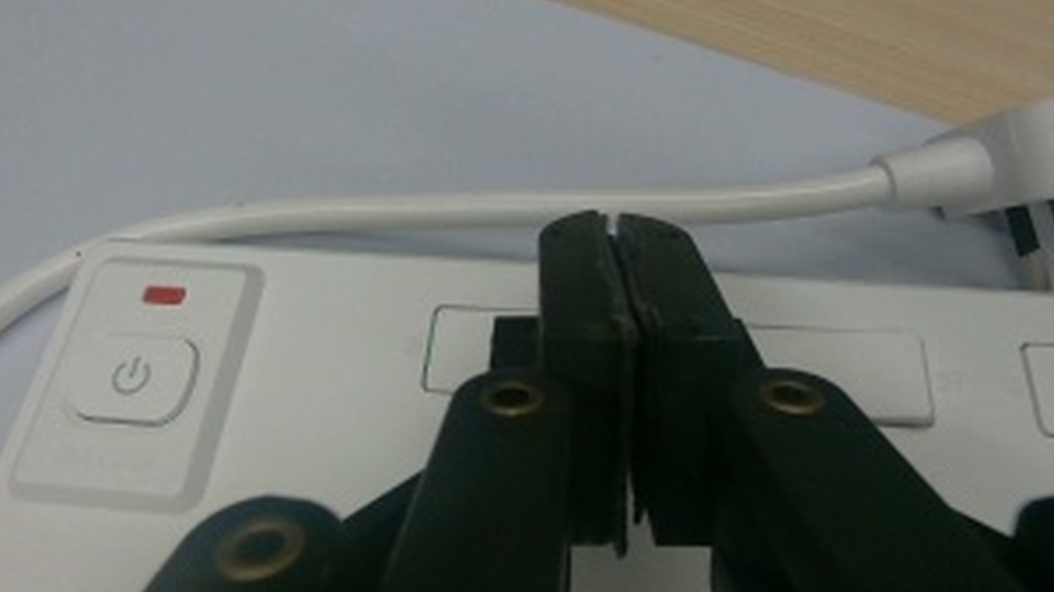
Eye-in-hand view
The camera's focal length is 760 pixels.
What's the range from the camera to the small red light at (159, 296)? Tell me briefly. Its depth is about 0.121 metres.
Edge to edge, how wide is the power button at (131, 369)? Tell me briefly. About 0.013 metres.
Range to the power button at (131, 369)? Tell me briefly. It's about 0.114 metres away.
